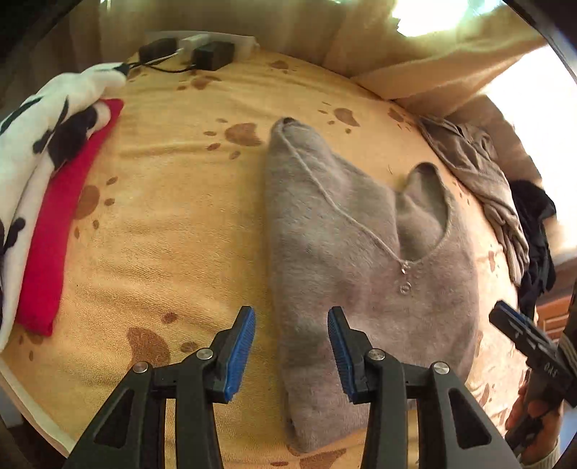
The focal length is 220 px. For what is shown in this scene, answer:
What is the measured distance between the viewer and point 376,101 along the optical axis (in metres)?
0.318

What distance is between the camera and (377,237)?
0.516 feet

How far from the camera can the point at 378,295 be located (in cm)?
15.3

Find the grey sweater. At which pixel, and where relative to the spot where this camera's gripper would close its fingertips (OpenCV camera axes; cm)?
[360,260], offset (4.8, -3.1, 1.9)

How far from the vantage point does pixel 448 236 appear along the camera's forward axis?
170mm

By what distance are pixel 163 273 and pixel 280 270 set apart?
9.0 centimetres

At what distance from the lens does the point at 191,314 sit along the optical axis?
0.146 m

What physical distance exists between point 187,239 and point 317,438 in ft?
0.577

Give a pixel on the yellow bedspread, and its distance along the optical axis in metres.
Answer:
(173, 224), 0.162 metres

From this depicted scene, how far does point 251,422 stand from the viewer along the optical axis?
12.9 cm

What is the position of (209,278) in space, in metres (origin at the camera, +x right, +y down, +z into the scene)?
(-0.061, 0.018, 0.158)

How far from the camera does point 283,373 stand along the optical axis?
0.433ft

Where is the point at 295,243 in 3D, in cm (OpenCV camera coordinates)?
(0.2, -0.7, 14.5)

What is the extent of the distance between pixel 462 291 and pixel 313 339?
14.5cm

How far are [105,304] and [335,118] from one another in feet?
1.095

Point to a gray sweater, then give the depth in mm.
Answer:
(364, 231), 158 mm

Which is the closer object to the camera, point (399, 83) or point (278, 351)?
point (278, 351)

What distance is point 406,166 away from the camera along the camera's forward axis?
27.2 centimetres

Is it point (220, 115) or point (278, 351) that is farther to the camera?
point (220, 115)

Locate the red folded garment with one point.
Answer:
(54, 231)
